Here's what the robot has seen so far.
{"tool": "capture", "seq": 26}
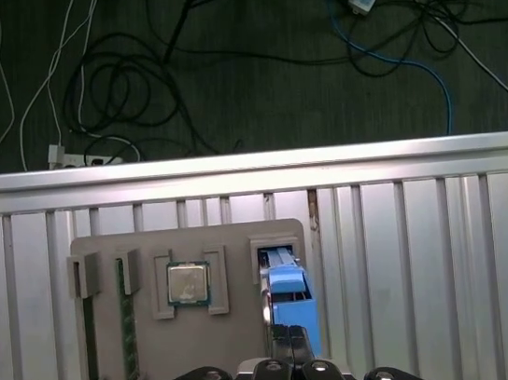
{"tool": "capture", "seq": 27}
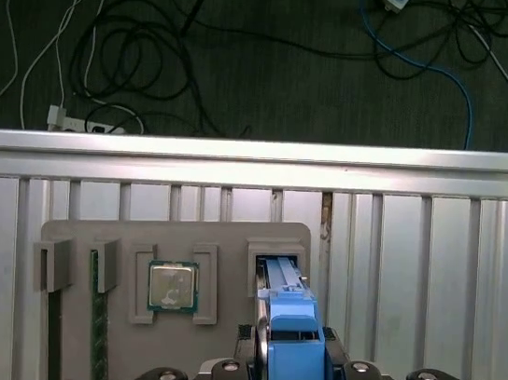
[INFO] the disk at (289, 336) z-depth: 5.4 in
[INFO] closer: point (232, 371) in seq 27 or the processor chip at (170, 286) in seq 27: point (232, 371) in seq 27
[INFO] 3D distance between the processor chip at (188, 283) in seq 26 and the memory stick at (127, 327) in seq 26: 2.4 in
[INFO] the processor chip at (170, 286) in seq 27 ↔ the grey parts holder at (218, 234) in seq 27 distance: 2.0 in
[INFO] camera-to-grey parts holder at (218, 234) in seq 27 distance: 11.1 in
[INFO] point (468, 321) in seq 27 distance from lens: 11.4 in
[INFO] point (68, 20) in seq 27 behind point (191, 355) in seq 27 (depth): 35.0 in
